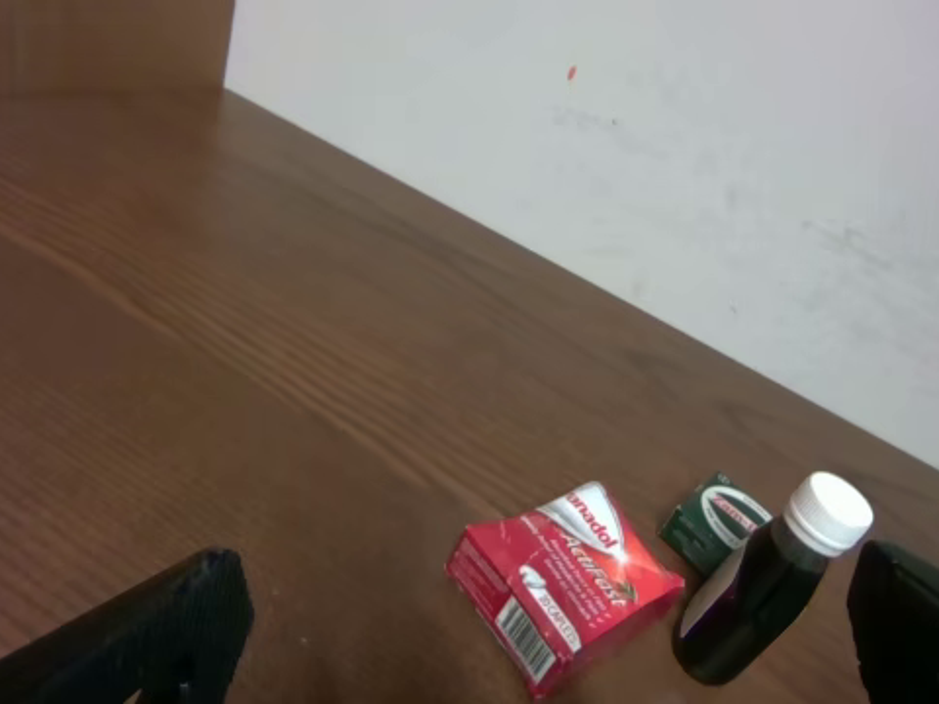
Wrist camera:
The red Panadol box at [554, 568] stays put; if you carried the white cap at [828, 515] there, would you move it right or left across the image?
left
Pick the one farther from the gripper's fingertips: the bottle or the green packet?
the green packet
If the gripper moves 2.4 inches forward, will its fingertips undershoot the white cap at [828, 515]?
yes
